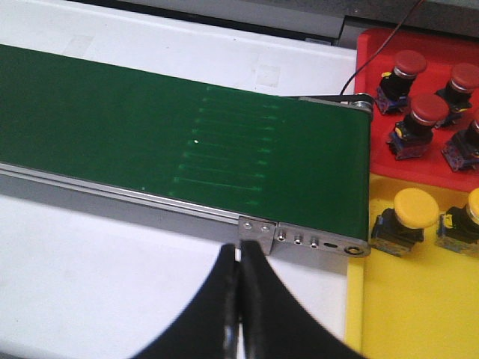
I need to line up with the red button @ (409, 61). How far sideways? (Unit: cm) Around 19.0 cm right.
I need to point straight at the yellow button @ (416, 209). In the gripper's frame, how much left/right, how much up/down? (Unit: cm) The alignment correction needed for the yellow button @ (416, 209) in the end effector's frame is 14.8 cm right and 7.0 cm down.
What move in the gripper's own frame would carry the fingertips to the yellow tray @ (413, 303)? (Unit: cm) Travel 16.0 cm right, 16.7 cm down and 18.5 cm forward.
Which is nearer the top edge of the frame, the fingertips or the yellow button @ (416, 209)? The yellow button @ (416, 209) is nearer the top of the frame than the fingertips.
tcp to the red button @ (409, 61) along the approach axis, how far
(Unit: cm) About 34.2 cm along the axis.
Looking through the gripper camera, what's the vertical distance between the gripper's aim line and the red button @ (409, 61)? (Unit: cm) Looks like 3.9 cm up.
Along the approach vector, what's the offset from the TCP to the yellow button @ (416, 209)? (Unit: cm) I'd say 18.7 cm.
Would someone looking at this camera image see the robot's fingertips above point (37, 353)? Yes.
